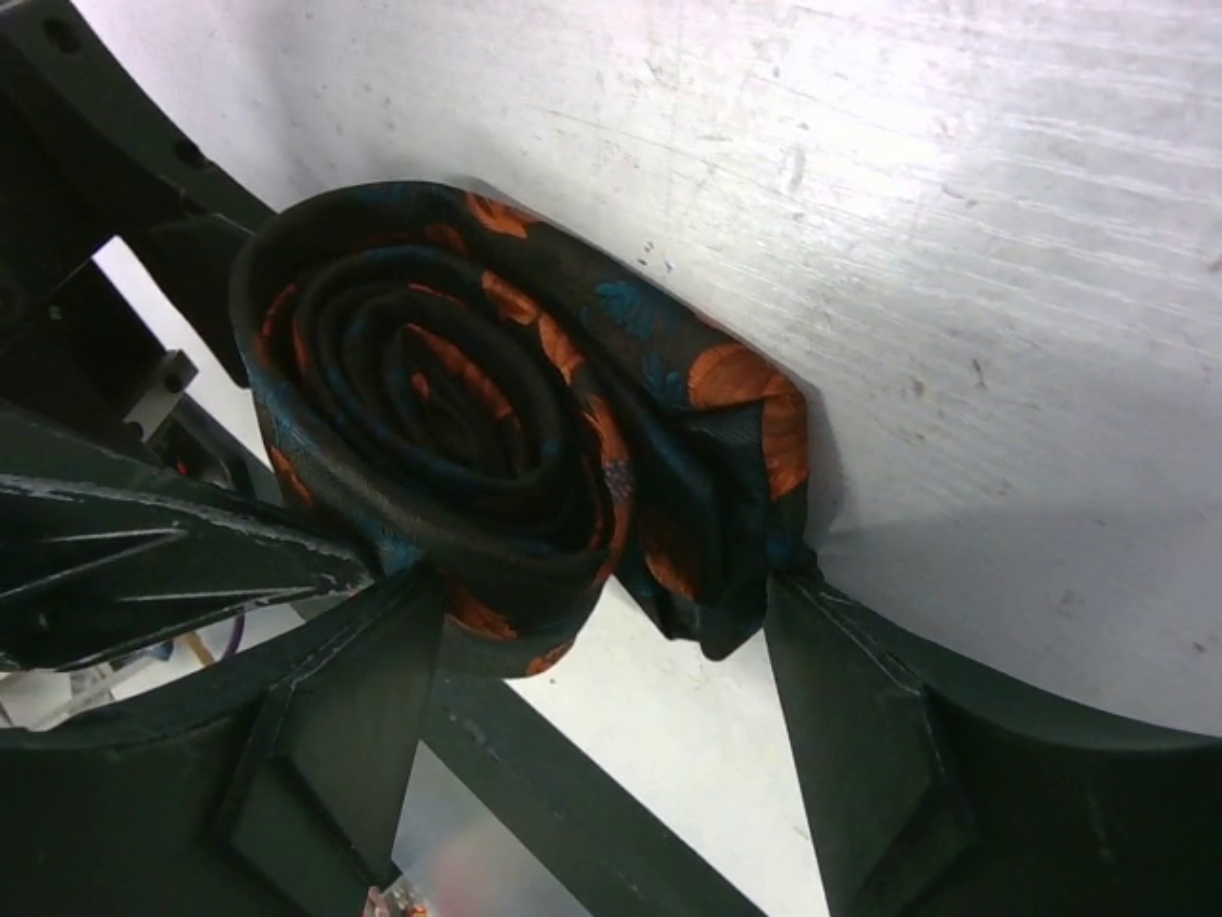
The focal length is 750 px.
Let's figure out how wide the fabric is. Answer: roughly 66 mm
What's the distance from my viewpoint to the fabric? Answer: That's 151 mm.
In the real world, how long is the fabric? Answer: I'd say 127 mm.
